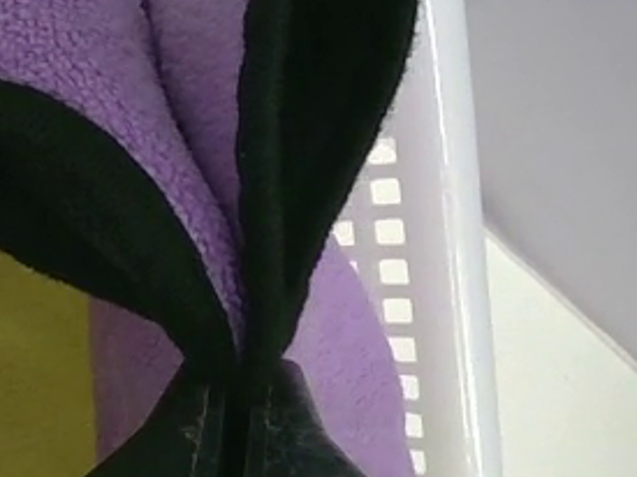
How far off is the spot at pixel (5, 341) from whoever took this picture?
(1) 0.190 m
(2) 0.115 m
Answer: 1
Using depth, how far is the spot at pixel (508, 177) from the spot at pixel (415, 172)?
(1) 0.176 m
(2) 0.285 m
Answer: 1
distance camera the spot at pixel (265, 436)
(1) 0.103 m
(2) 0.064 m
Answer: 1
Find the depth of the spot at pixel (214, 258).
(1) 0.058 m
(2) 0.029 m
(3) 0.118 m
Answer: 3
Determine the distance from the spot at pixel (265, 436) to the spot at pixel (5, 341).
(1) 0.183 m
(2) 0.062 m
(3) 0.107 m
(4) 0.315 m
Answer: 3
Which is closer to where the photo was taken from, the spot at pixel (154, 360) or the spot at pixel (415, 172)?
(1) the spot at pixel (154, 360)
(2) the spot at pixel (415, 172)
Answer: 1
